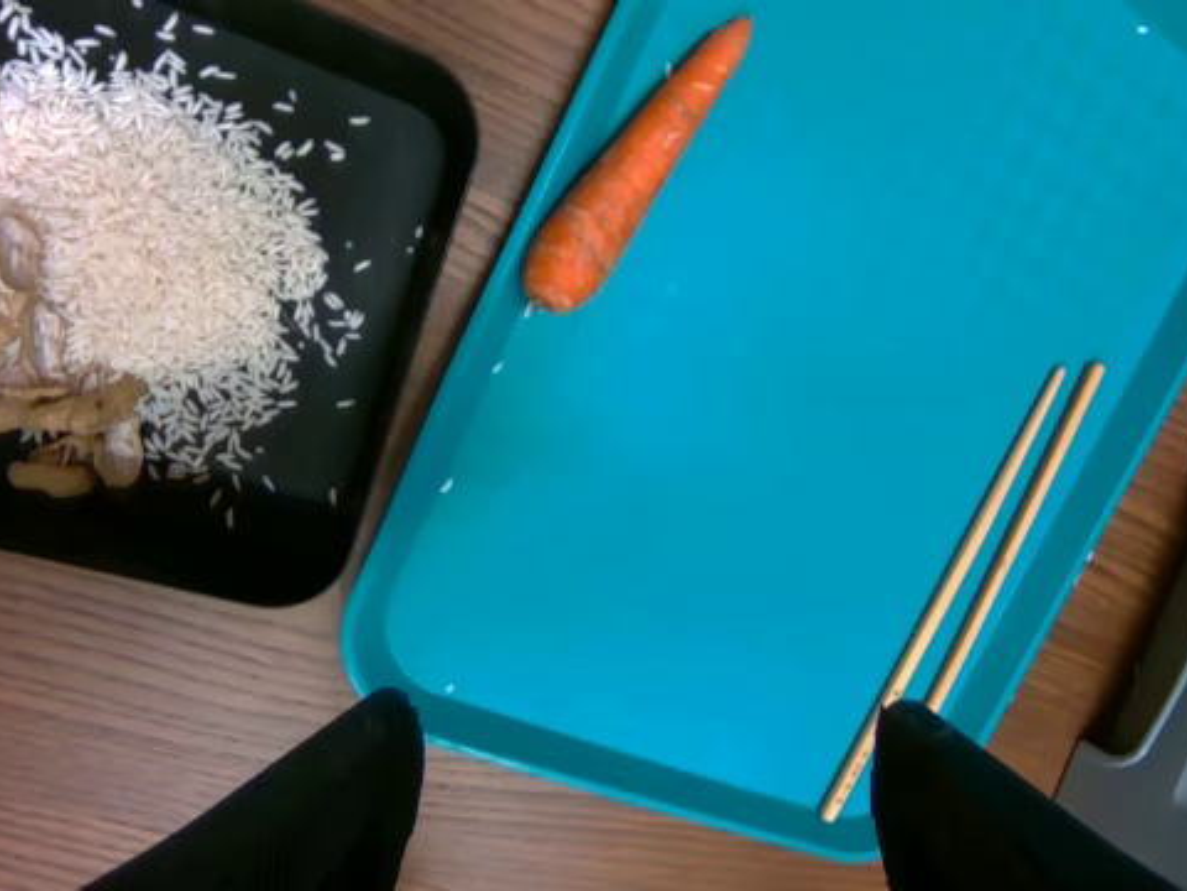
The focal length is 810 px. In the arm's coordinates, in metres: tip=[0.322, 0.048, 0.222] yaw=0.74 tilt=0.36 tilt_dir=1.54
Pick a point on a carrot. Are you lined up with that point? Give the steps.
Carrot: pixel (584, 236)
Going straight down, the gripper lands at: (499, 416)
Error right in the picture ≈ 0.029 m
Error up in the picture ≈ 0.067 m
Picture right, in the arm's axes = (cos(yaw), sin(yaw)) = (cos(0.74), sin(0.74)) = (0.738, 0.674)
Picture up, in the arm's axes = (-sin(yaw), cos(yaw)) = (-0.674, 0.738)
Move = error right · picture right + error up · picture up = 0.029 · (0.738, 0.674) + 0.067 · (-0.674, 0.738) = (-0.024, 0.069) m
New position = tip + move = (0.322, 0.048) + (-0.024, 0.069) = (0.298, 0.117) m
Distance to move = √((-0.024)² + 0.069²) = 0.073 m
Lined up (within 0.02 m)? 0.073 ≥ 0.02, so no
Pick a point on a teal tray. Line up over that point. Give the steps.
Teal tray: pixel (975, 196)
Going straight down, the gripper lands at: (499, 416)
Error right in the picture ≈ 0.201 m
Error up in the picture ≈ 0.090 m
Picture right, in the arm's axes = (cos(yaw), sin(yaw)) = (cos(0.74), sin(0.74)) = (0.738, 0.674)
Picture up, in the arm's axes = (-sin(yaw), cos(yaw)) = (-0.674, 0.738)
Move = error right · picture right + error up · picture up = 0.201 · (0.738, 0.674) + 0.090 · (-0.674, 0.738) = (0.088, 0.202) m
New position = tip + move = (0.322, 0.048) + (0.088, 0.202) = (0.410, 0.250) m
Distance to move = √(0.088² + 0.202²) = 0.220 m
Already lined up (within 0.02 m)? 0.220 ≥ 0.02, so no
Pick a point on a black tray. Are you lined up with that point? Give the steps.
Black tray: pixel (144, 533)
Going straight down, the gripper lands at: (499, 416)
Error right in the picture ≈ -0.125 m
Error up in the picture ≈ -0.038 m
Picture right, in the arm's axes = (cos(yaw), sin(yaw)) = (cos(0.74), sin(0.74)) = (0.738, 0.674)
Picture up, in the arm's axes = (-sin(yaw), cos(yaw)) = (-0.674, 0.738)
Move = error right · picture right + error up · picture up = -0.125 · (0.738, 0.674) + (-0.038) · (-0.674, 0.738) = (-0.067, -0.112) m
New position = tip + move = (0.322, 0.048) + (-0.067, -0.112) = (0.255, -0.064) m
Distance to move = √((-0.067)² + (-0.112)²) = 0.131 m
Lined up (within 0.02 m)? 0.131 ≥ 0.02, so no
